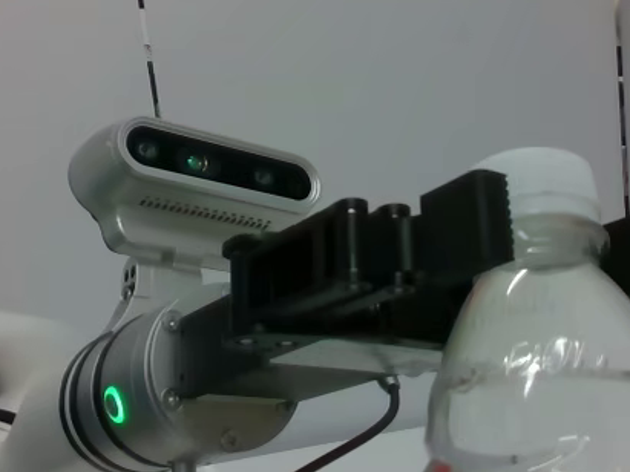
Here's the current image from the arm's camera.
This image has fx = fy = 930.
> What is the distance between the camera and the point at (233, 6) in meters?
0.752 m.
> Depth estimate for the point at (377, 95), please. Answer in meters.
0.779 m.
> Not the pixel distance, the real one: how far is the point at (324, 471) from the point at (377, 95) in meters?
0.313 m.
